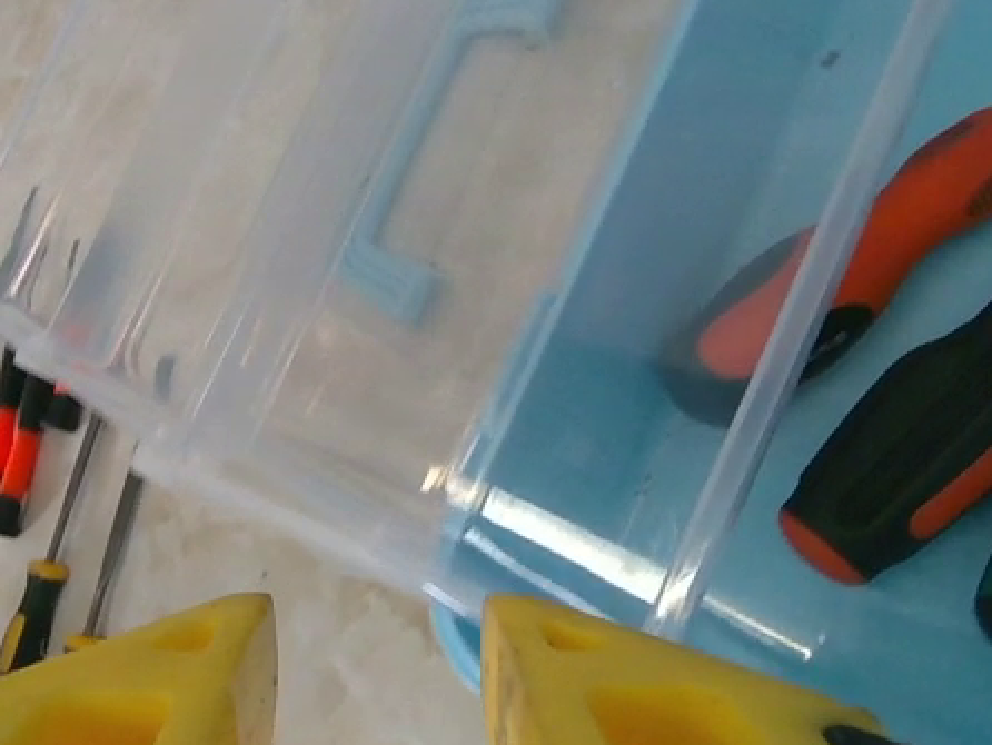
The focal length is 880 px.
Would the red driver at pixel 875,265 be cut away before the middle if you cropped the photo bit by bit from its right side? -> yes
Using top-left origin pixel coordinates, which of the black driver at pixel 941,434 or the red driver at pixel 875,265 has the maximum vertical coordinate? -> the black driver
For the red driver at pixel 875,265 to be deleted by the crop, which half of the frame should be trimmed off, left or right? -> right
